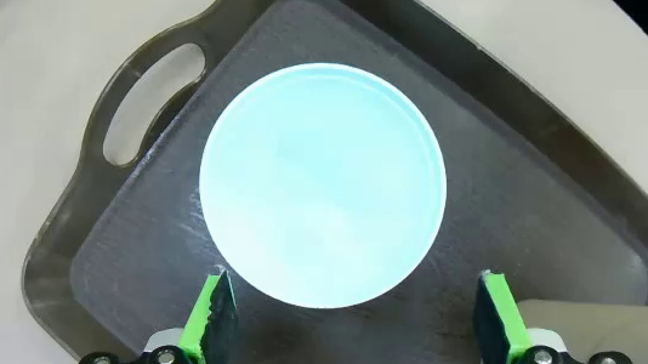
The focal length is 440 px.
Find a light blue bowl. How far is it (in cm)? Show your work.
Position in the image: (323, 172)
Endpoints: (200, 185), (445, 185)
Apparent span = 445 − 200 = 245 px
Real span ≈ 11.2 cm
Depth = focal length × real span ÷ apparent span = 440 × 11.2 ÷ 245 = 20.1 cm
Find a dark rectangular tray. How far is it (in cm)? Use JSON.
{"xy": [541, 210], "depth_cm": 26.4}
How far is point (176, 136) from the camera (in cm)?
24.0
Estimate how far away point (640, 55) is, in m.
0.303
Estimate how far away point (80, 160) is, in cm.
20.9
